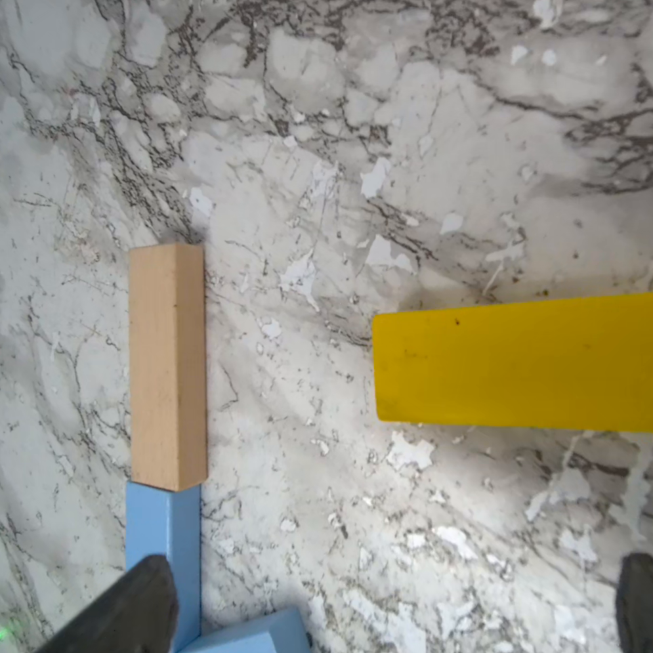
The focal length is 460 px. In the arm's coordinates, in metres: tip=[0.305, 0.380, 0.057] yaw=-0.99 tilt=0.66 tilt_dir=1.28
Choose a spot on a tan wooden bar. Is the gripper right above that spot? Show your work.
Tan wooden bar: at (167, 365)
Where the gripper would land: (458, 509)
Gap right in the picture ≈ -0.113 m
Gap up in the picture ≈ 0.038 m
Picture right, in the arm's axes = (cos(yaw), sin(yaw)) = (cos(-0.99), sin(-0.99)) = (0.549, -0.836)
Picture up, in the arm's axes = (-sin(yaw), cos(yaw)) = (0.836, 0.549)
Move = gap right × picture right + gap up × picture up = -0.113 × (0.549, -0.836) + 0.038 × (0.836, 0.549) = (-0.030, 0.115) m
Goal = tip + move = (0.305, 0.380) + (-0.030, 0.115) = (0.275, 0.495) m
Distance to move = √((-0.030)² + 0.115²) = 0.119 m
Lined up (within 0.02 m)? 0.119 ≥ 0.02, so no
